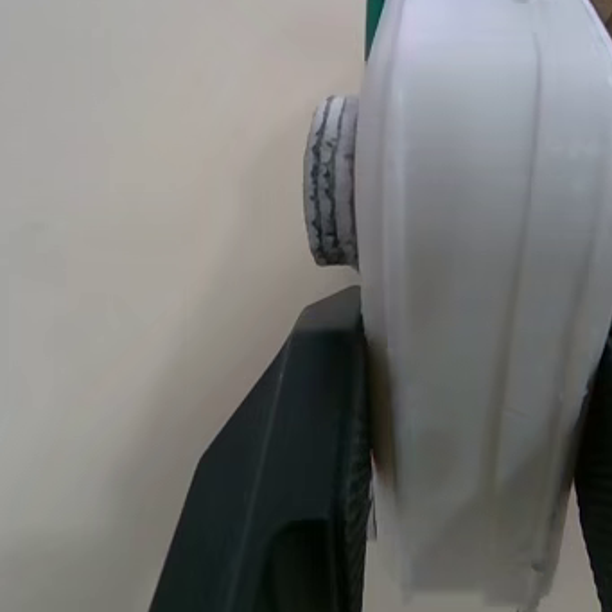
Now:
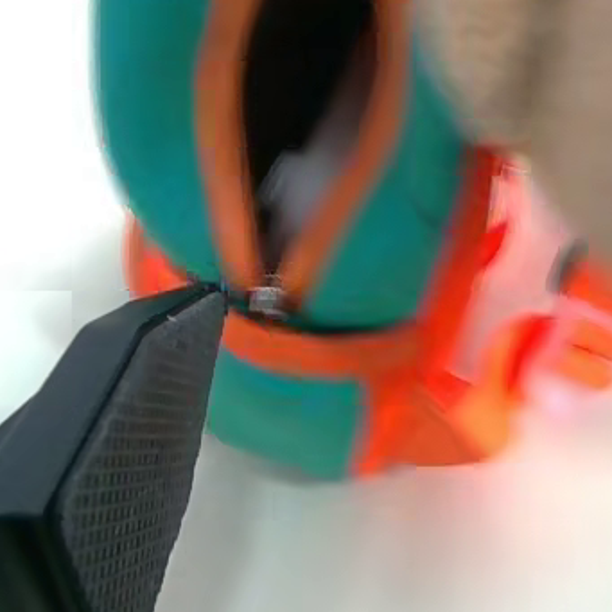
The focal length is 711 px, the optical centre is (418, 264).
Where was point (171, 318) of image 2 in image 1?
on the gripper
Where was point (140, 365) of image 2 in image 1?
on the gripper
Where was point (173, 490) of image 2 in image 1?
on the gripper
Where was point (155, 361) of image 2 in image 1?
on the gripper
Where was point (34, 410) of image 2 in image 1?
on the gripper
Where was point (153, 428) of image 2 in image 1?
on the gripper
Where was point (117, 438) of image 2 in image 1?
on the gripper
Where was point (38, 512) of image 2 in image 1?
on the gripper
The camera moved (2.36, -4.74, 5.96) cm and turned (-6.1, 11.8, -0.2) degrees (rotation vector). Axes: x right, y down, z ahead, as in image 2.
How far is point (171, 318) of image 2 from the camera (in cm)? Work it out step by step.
Same point in image 1: it moves with the camera, so can't triangulate
Estimated depth ≈ 8.1 cm
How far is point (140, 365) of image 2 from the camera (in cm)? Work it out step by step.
Same point in image 1: it moves with the camera, so can't triangulate
Estimated depth ≈ 7.1 cm
